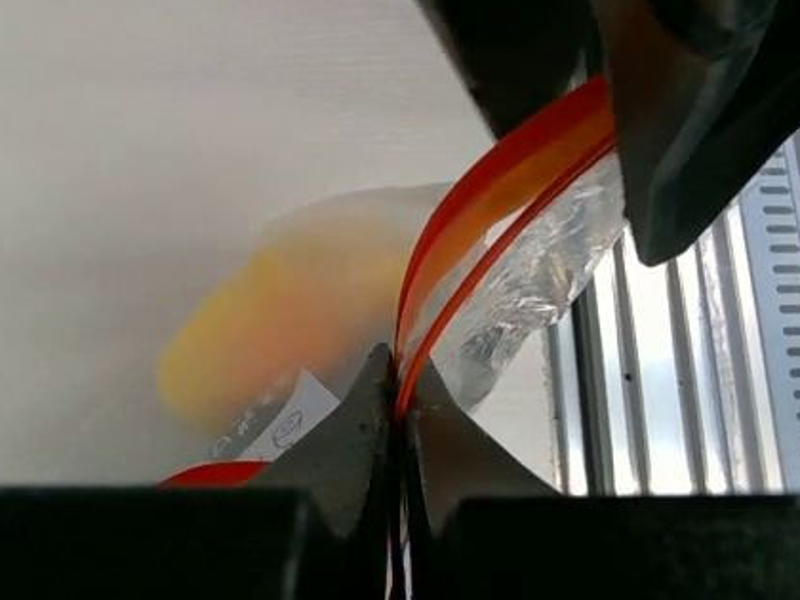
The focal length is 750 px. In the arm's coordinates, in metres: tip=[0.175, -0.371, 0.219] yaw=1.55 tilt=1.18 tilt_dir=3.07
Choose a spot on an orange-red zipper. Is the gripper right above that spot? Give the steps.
Orange-red zipper: pixel (507, 181)
Where the gripper would land: (397, 360)
Gap right in the image: about 0.017 m
Gap up in the image: about 0.028 m
Image right, in the arm's axes = (cos(yaw), sin(yaw)) = (cos(1.55), sin(1.55)) = (0.021, 1.000)
Image up, in the arm's axes = (-sin(yaw), cos(yaw)) = (-1.000, 0.021)
Move = gap right * image right + gap up * image up = 0.017 * (0.021, 1.000) + 0.028 * (-1.000, 0.021) = (-0.028, 0.018) m
Target = tip + move = (0.175, -0.371) + (-0.028, 0.018) = (0.147, -0.353) m
Length of the move = sqrt((-0.028)^2 + 0.018^2) = 0.033 m
Lined up (within 0.02 m)? 0.033 >= 0.02, so no
